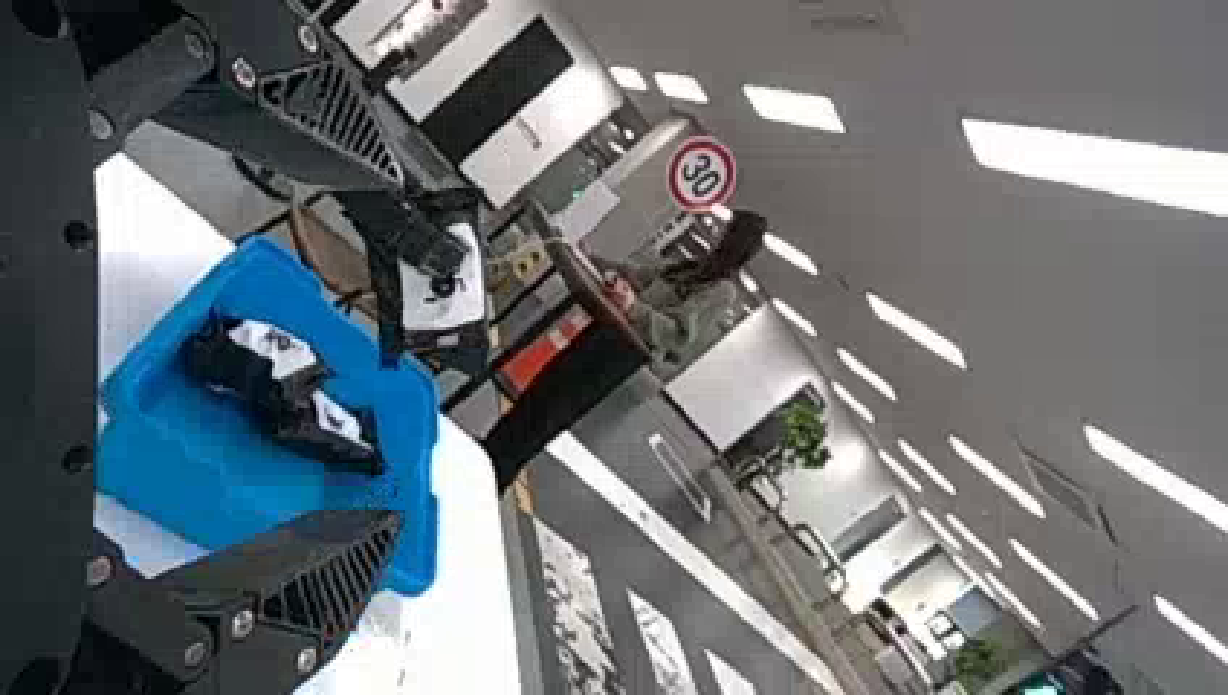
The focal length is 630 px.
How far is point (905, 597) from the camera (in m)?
6.86
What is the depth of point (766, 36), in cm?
392.4
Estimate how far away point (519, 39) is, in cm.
689.6
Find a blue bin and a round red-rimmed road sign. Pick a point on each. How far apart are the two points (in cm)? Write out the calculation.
Blue bin: pixel (192, 470), depth: about 36.0 cm
Round red-rimmed road sign: pixel (702, 166), depth: about 402.1 cm
Gap in the image plane: about 143.3 cm
Depth gap = 402.1 - 36.0 = 366.1 cm
Straight-line distance = sqrt(gap in the image plane^2 + depth gap^2) = sqrt(143.3^2 + 366.1^2) = 393.1 cm
